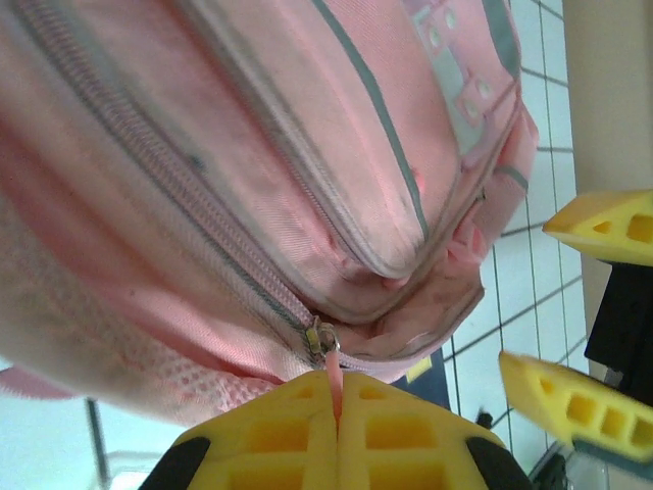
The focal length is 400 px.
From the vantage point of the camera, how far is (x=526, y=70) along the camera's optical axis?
51.8cm

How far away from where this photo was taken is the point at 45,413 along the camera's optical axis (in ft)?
0.564

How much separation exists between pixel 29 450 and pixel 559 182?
0.656 metres

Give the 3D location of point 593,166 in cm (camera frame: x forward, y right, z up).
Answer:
(65.4, 44.0, 13.1)

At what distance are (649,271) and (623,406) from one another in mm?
78

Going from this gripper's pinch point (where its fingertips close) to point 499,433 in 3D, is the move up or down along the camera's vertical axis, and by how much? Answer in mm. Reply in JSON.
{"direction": "down", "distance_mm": 172}

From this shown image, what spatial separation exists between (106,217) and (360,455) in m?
0.110

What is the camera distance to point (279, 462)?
0.195 feet

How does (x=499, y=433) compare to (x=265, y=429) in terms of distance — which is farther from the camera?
(x=499, y=433)

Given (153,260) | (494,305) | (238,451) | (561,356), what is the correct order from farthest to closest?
(561,356)
(494,305)
(153,260)
(238,451)

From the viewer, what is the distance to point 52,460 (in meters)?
0.173

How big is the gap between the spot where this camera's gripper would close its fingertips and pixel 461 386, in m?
0.344

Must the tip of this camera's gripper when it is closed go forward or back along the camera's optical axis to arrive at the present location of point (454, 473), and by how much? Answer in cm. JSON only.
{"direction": "back", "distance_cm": 3.7}

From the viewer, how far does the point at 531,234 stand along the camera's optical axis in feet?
1.690

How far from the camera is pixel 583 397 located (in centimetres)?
15.3

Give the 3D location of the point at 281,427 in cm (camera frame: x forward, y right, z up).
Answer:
(7.2, -0.8, -3.2)

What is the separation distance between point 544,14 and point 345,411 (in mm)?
680

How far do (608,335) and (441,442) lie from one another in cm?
18.7

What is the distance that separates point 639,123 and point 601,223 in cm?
61.2

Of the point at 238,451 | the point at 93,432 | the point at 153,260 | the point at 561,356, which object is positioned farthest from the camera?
the point at 561,356

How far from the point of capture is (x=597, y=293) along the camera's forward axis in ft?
2.292

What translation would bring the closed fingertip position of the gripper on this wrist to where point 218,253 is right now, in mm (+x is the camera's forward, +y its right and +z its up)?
(55, -40, 32)

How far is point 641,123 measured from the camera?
0.607 meters

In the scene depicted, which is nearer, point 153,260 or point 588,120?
point 153,260

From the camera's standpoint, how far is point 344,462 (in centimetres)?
5.9

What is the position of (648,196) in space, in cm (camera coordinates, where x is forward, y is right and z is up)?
(15.1, 12.2, 1.9)
